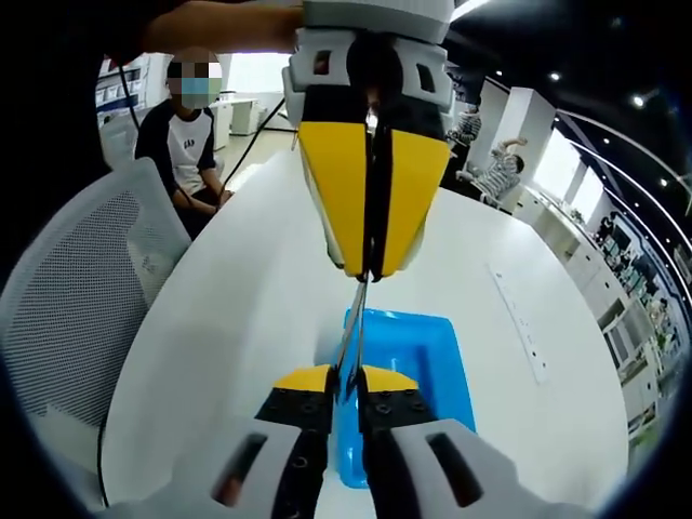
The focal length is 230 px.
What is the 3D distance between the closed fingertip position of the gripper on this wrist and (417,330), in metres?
0.141

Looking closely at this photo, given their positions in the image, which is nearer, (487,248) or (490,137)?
(487,248)

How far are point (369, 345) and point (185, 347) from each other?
0.207 metres

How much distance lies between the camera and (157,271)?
9.69 inches

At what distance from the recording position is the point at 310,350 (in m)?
0.230

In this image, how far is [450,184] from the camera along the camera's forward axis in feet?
6.814

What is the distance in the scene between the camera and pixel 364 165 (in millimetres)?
62

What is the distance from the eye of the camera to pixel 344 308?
0.930ft

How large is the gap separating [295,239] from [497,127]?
475.5cm

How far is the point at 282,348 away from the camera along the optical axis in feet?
0.733

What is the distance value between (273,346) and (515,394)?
13.22 inches

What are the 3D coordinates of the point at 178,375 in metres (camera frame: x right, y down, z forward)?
(-0.170, 0.113, 0.162)

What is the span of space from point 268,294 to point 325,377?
201 mm

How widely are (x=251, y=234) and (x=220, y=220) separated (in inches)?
3.01

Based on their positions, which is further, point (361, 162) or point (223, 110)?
point (223, 110)

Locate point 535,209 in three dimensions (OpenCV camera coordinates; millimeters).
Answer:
(2450, -711, 2170)

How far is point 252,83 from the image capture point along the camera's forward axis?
305.9 cm

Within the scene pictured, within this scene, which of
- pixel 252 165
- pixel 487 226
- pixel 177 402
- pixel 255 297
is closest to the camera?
pixel 177 402

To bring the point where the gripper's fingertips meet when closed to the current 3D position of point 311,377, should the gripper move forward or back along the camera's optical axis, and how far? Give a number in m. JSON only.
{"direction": "back", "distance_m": 0.036}

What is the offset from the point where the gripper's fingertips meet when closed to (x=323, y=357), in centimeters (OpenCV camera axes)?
(-3.0, 3.8, 10.3)

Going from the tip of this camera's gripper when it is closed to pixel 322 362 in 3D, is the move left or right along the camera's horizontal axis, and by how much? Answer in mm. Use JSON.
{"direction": "left", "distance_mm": 30}

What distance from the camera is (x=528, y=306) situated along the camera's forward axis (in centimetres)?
37.6

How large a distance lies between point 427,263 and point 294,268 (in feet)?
0.772

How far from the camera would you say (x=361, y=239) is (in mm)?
64

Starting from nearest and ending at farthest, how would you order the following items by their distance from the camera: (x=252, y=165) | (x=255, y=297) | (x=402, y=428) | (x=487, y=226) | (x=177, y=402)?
(x=402, y=428) → (x=177, y=402) → (x=255, y=297) → (x=487, y=226) → (x=252, y=165)

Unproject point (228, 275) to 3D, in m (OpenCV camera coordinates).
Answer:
(-0.159, 0.015, 0.275)

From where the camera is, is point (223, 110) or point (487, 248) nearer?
point (487, 248)
